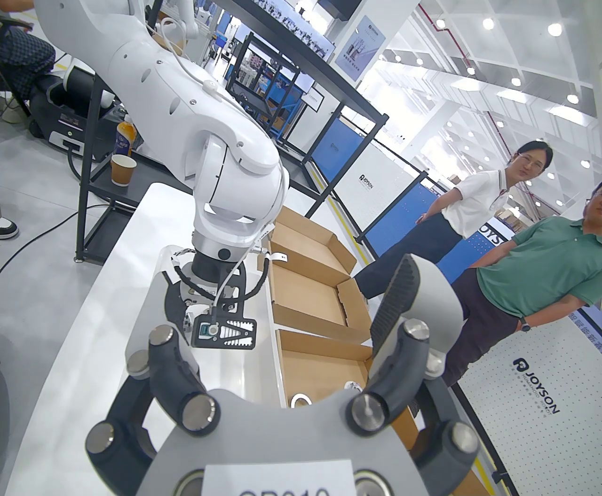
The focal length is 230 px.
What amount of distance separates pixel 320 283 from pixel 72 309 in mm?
858

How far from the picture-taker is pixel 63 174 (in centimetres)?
105.6

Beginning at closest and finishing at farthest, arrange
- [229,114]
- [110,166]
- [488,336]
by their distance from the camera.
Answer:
[229,114] → [110,166] → [488,336]

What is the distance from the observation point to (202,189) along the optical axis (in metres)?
0.242

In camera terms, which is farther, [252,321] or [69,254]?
[69,254]

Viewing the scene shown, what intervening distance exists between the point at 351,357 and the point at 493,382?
5.277 feet

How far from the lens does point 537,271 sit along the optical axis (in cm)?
88.0

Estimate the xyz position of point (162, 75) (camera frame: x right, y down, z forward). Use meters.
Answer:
(-0.137, -0.171, 0.218)

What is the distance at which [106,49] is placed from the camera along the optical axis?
0.217 m

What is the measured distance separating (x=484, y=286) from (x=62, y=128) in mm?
2232

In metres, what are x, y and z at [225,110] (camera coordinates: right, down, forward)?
(-0.075, -0.140, 0.232)

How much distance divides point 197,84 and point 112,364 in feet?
1.161

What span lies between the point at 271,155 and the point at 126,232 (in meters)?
0.347

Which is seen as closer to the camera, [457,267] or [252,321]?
[252,321]

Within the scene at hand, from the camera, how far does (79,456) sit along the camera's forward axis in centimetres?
20.6

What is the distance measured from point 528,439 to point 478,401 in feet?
1.068

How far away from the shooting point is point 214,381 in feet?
1.111

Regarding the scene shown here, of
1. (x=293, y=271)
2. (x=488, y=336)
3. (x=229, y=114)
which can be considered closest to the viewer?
(x=229, y=114)

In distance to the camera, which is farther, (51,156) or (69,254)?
(51,156)

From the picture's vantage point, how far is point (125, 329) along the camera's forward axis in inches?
12.41

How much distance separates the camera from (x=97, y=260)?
86.3 cm

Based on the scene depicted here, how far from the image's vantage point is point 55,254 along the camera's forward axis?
2.661 ft

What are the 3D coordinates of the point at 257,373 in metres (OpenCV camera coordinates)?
(-0.061, 0.202, 0.350)
